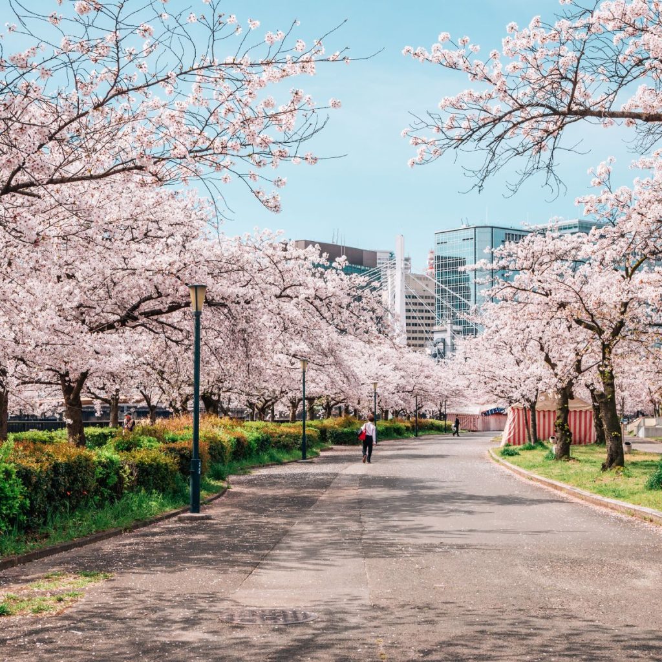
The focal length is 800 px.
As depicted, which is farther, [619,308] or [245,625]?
[619,308]

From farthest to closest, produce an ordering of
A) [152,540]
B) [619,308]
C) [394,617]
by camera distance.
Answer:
[619,308]
[152,540]
[394,617]

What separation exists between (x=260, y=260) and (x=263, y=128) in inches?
444

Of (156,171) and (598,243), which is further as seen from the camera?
(598,243)

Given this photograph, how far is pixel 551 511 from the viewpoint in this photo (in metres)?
15.5

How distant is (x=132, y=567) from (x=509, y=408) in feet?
148

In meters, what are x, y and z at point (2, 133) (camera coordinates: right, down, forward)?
(-3.93, -2.36, 9.53)

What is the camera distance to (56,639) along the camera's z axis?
6.20m

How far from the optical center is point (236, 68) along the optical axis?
34.7 ft

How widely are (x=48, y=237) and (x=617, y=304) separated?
654 inches

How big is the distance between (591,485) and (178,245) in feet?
37.8

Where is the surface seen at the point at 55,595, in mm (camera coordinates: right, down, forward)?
(-2669, 2556, 7719)

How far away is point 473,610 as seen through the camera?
23.4 ft

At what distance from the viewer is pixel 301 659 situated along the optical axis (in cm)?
562

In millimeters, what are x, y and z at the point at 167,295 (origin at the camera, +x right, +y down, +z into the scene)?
(-3870, -832, 18828)

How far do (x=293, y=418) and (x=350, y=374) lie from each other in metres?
28.3

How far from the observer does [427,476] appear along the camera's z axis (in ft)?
80.2

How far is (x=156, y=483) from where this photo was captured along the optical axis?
15727 mm

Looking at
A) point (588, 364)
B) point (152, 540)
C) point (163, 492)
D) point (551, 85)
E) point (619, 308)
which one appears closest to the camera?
point (551, 85)

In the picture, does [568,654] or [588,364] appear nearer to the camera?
[568,654]

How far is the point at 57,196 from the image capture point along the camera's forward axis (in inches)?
550

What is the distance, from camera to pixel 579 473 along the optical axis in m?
22.8

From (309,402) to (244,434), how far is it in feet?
100
